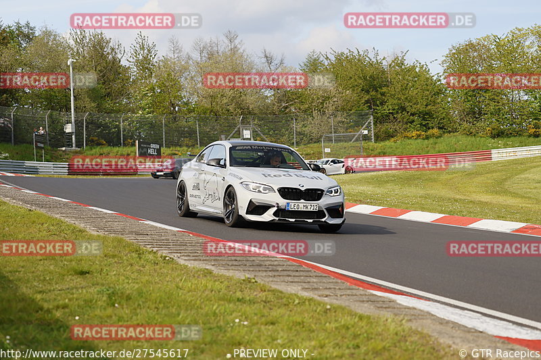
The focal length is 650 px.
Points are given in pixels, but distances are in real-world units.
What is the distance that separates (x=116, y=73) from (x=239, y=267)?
230 feet

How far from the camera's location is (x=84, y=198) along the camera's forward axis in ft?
59.0

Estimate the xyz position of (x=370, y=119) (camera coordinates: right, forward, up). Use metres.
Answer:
(8.45, 54.97, 5.10)

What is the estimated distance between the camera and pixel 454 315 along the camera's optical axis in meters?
5.36

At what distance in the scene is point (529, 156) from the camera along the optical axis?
4828 centimetres

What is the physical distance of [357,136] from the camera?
178 ft

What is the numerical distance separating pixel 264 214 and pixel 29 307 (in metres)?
6.55

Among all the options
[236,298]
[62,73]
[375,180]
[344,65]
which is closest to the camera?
[236,298]

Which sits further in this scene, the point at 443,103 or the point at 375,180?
the point at 443,103

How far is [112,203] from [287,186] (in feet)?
22.9

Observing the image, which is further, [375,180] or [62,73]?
[62,73]

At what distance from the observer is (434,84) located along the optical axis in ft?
214

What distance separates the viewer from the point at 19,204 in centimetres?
1291

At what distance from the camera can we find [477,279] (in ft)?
24.2

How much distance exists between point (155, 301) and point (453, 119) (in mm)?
60117

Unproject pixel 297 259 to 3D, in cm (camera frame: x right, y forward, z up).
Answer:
(34, 796, -98)

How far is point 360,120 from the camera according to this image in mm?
54469

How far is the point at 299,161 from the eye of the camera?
1295 cm

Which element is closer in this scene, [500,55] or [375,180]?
[375,180]

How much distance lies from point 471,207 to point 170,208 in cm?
842

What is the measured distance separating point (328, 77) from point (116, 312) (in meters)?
69.2

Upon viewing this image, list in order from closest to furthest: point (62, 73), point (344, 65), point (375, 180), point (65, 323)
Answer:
point (65, 323), point (375, 180), point (62, 73), point (344, 65)

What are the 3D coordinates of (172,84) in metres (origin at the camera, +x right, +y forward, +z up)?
(-10.31, 67.94, 9.99)
